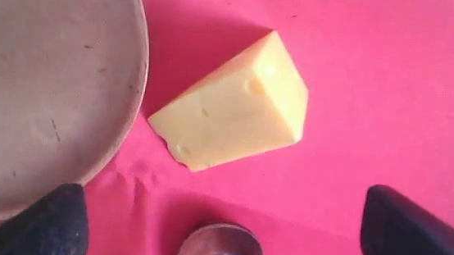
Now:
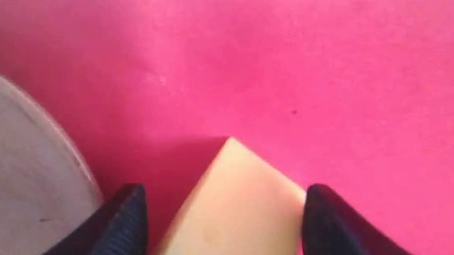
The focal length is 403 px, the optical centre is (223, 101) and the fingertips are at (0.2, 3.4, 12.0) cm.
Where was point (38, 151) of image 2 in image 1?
out of view
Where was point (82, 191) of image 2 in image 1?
[132, 31]
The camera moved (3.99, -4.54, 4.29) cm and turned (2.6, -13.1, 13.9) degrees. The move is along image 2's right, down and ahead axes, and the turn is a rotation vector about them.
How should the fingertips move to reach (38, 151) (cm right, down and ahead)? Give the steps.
Match in image 1: out of view, so can't triangulate
Estimated depth ≈ 13.0 cm
Right of the camera = (x − centre x) × depth / focal length = (38 − 223) × 13.0 / 403 = -6.0 cm
Down from the camera = (y − centre y) × depth / focal length = (151 − 101) × 13.0 / 403 = 1.6 cm
Offset = (right, down, depth) − fingertips = (-6.0, 1.6, 13.0) − (0.2, 3.4, 12.0) = (-6.2, -1.8, 1.0) cm
Would the fingertips close on that exact spot? no
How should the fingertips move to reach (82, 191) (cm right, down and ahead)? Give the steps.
Match in image 1: (132, 31)
Lens distortion: small
Corrected for the turn = (132, 31) rotated by (-2.6, 13.1, -13.9) degrees = (214, 63)
Shift in x = 214 − 82 = 132 px
Pixels from centre = 214 − 223 = -9 px
Depth = (focal length × move right − pixels from centre × move ahead) / shift = (403 × 3.99 − (-9) × 4.29) / 132 = (1607.97 − (-38.61)) / 132 = 1646.58 / 132 = 12.5 cm
Right of the camera = (x − centre x) × depth / focal length = (82 − 223) × 12.5 / 403 = -4.4 cm
Down from the camera = (y − centre y) × depth / focal length = (191 − 101) × 12.5 / 403 = 2.8 cm
Offset = (right, down, depth) − fingertips = (-4.4, 2.8, 12.5) − (0.2, 3.4, 12.0) = (-4.6, -0.6, 0.5) cm
Would the fingertips close on that exact spot? maybe
